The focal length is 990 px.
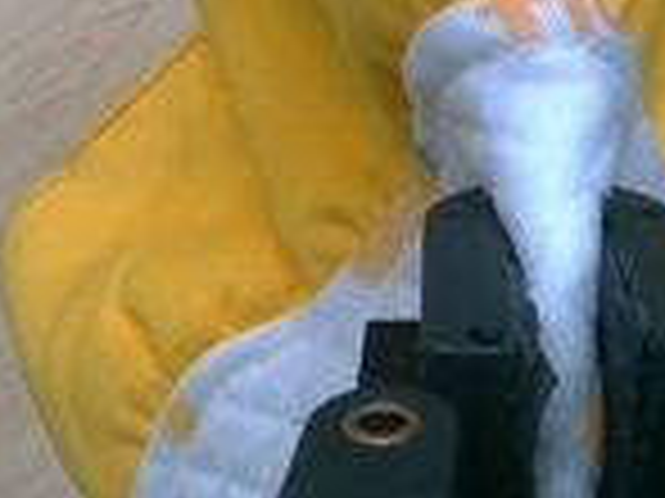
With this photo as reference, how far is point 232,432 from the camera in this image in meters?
0.140

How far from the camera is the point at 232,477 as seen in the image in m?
0.137

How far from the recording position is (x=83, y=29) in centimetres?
36.8

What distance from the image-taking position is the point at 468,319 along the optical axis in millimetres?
81

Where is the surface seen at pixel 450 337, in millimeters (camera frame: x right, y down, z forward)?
(10, 7, 79)

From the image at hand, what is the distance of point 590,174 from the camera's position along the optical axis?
94 mm

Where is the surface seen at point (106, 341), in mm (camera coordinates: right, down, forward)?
(-36, 15, 166)

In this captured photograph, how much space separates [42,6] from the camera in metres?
0.375

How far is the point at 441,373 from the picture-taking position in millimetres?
78

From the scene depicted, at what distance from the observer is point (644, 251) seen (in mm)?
87

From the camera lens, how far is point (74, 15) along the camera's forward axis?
37.1cm

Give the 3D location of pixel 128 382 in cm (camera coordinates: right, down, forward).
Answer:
(-3.2, 2.1, 16.4)
